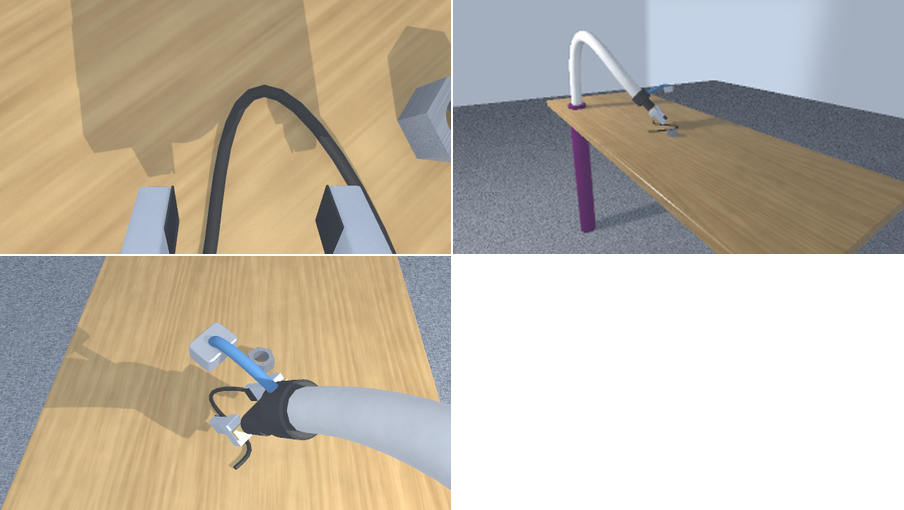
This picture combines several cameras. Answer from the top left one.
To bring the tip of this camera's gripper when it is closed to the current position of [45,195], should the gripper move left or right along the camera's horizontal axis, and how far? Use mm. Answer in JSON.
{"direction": "left", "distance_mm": 91}

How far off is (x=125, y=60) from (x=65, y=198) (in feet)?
0.232

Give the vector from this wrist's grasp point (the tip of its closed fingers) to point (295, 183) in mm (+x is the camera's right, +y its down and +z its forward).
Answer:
(25, -3, 26)

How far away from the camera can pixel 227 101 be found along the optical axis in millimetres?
148

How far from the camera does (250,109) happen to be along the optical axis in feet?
0.486

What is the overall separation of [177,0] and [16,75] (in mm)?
87

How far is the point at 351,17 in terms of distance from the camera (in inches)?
6.39

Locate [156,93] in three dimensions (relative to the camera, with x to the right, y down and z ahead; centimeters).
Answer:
(-3.4, -1.7, 14.5)

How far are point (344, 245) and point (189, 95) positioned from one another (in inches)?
3.70

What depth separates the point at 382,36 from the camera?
0.162 metres

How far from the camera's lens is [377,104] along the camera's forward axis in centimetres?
15.6

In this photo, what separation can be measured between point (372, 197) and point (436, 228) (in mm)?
37

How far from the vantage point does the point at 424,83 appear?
0.161 m

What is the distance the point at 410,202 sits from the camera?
149mm

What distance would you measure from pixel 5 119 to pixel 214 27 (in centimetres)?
11.0

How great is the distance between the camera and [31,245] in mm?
129

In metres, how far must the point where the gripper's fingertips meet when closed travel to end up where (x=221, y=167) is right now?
0.024

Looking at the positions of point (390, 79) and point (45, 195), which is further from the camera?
point (390, 79)

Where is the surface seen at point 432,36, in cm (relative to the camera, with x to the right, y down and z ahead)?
(11.8, -5.2, 16.6)

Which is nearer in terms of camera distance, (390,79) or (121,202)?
(121,202)

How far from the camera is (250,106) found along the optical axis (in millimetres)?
148

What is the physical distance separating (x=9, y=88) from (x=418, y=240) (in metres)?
0.213

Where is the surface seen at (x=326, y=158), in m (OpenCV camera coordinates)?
(0.052, 0.016, 0.148)
